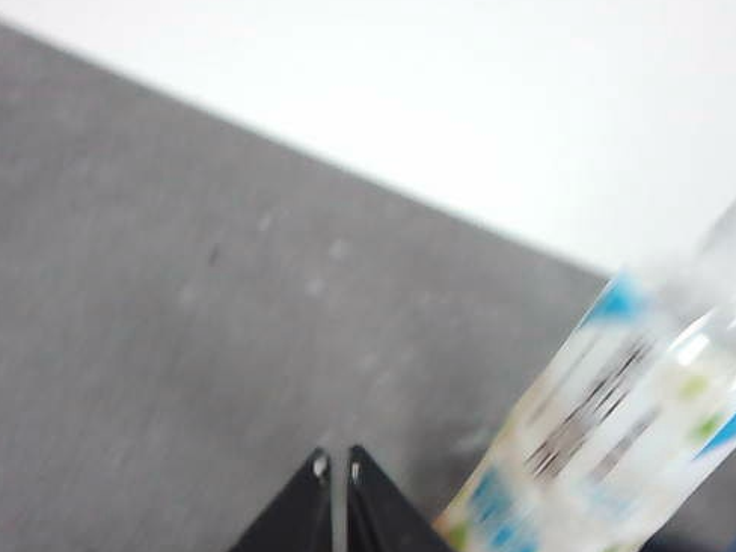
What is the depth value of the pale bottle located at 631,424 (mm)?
219 mm
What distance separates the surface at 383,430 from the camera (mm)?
393 mm
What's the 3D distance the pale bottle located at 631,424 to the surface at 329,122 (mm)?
548 mm
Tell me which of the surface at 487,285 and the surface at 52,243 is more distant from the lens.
the surface at 487,285
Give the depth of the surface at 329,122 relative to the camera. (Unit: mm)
713 mm
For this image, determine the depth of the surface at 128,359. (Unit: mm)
351 mm
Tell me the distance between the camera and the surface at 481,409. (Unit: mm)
457 mm
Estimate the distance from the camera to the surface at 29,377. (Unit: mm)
313 mm
